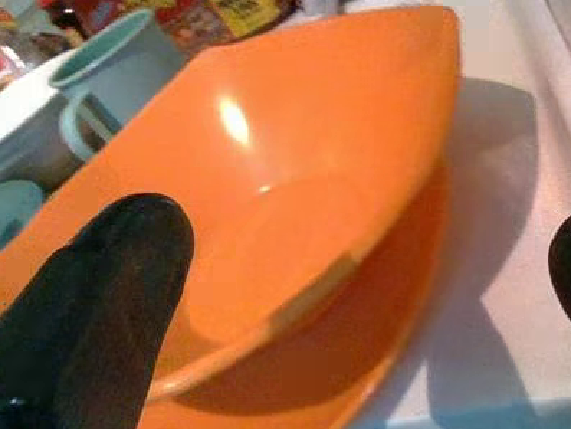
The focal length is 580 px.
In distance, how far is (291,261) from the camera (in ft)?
0.729

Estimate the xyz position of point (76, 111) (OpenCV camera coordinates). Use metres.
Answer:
(-0.120, -0.060, 0.343)

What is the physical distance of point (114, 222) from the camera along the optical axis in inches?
3.47

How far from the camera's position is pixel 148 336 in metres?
0.088

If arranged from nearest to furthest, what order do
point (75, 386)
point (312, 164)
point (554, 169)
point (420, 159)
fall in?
point (75, 386) < point (420, 159) < point (554, 169) < point (312, 164)

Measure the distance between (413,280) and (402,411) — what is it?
0.039 m

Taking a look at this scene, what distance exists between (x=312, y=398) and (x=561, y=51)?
0.482 ft

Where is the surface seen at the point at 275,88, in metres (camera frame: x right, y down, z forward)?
(-0.004, -0.055, 0.251)

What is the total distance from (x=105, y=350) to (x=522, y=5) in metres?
0.248

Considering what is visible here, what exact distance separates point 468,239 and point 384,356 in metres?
0.056

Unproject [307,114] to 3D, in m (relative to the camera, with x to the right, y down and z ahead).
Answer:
(0.009, -0.043, 0.245)

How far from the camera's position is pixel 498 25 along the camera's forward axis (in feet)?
0.922

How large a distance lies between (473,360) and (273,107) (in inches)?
5.43

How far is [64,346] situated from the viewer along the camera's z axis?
6.5cm

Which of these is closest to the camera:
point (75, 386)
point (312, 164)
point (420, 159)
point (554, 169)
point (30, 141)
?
point (75, 386)

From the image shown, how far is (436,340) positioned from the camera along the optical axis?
0.572 feet

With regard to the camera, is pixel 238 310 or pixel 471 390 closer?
pixel 471 390

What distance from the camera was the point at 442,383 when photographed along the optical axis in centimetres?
16.4

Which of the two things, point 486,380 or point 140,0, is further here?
point 140,0

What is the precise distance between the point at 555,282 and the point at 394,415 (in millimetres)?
78

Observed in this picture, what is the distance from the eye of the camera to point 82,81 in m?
0.335

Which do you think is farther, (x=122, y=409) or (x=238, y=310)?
(x=238, y=310)

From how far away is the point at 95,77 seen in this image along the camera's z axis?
0.337 m
